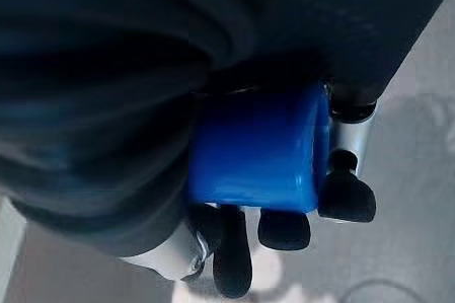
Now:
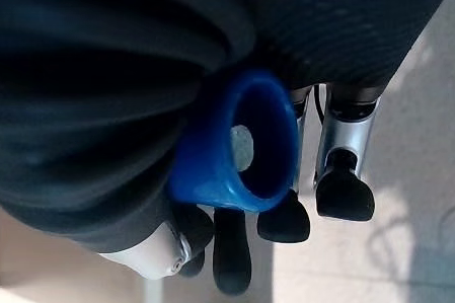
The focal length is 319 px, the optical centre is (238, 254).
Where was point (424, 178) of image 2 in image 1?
[331, 287]
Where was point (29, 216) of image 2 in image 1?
on the gripper
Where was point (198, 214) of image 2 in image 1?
on the gripper
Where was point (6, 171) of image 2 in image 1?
on the gripper
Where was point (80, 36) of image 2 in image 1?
on the gripper
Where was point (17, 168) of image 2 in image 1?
on the gripper
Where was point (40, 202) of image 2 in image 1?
on the gripper
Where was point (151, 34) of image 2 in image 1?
on the gripper
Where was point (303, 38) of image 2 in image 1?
on the gripper
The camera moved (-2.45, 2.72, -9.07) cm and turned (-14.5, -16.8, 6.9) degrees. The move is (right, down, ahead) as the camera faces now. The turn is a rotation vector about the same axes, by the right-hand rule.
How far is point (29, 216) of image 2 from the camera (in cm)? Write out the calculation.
In image 1: it moves with the camera, so can't triangulate
Depth by eye ≈ 6.8 cm
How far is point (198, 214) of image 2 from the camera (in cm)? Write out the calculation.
In image 1: it moves with the camera, so can't triangulate
Depth by eye ≈ 11.3 cm
